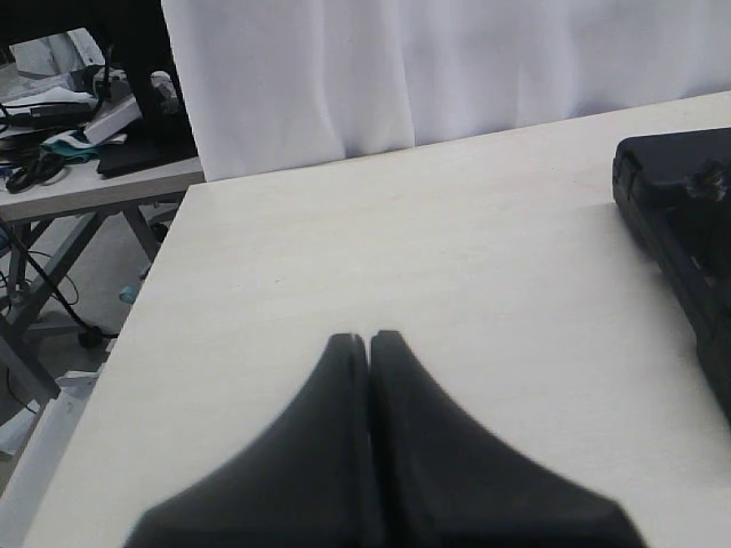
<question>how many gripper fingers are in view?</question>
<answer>two</answer>
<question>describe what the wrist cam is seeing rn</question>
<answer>A mostly bare pale tabletop with dark gripper fingers at the bottom, a black object at the right edge, a white curtain behind, and a messy table with cables and other items at the upper left.</answer>
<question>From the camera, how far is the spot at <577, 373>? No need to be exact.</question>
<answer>Its depth is about 349 millimeters.</answer>
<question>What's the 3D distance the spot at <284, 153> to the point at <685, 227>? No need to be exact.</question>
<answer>Straight line: 440 millimeters.</answer>
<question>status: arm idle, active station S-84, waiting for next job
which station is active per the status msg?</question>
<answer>S-84</answer>
